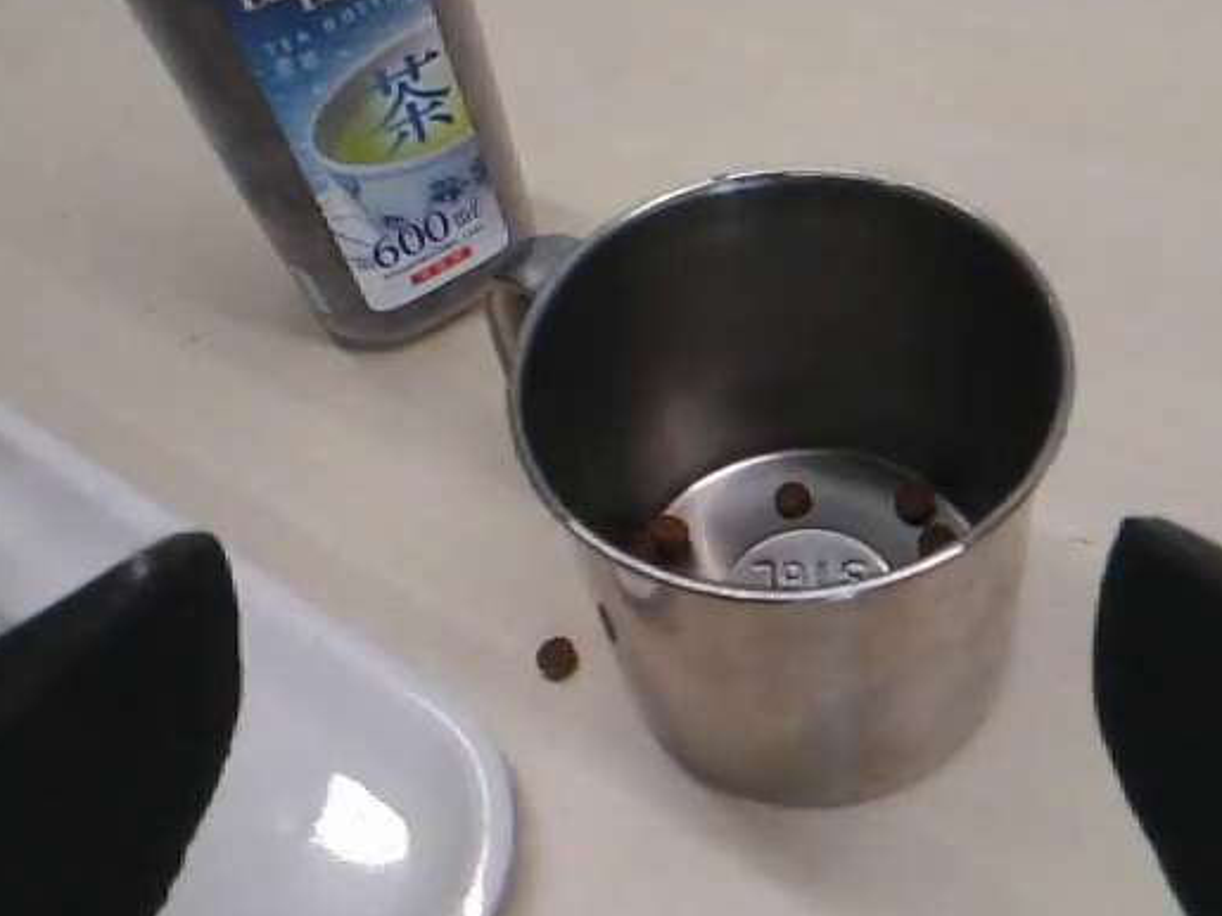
Operator: Tell me if the mug near (812, 366) would slide into a 3 cm opening without touching the sides. Reply YES or NO.
Robot: NO
Operator: Quick one: depth of the mug near (812, 366)? Answer in cm.
Robot: approximately 22.4 cm
Operator: Give me a length estimate for the mug near (812, 366). Answer in cm.
Robot: approximately 10.7 cm
